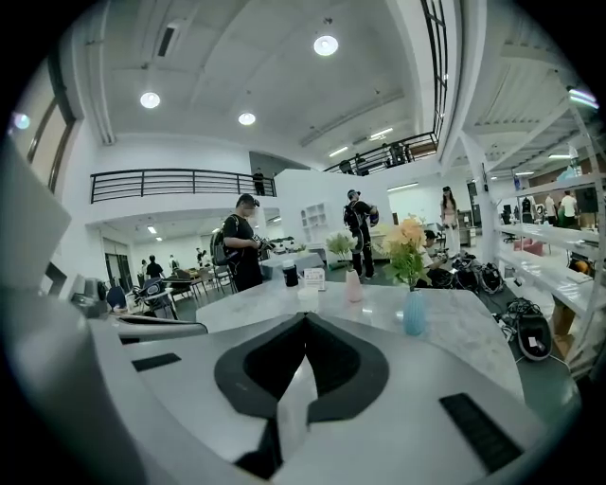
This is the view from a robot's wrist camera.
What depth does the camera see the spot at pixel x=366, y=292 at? 2.0 ft
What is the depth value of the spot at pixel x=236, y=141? 13.8 ft
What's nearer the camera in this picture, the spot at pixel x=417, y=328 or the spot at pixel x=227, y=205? The spot at pixel x=417, y=328
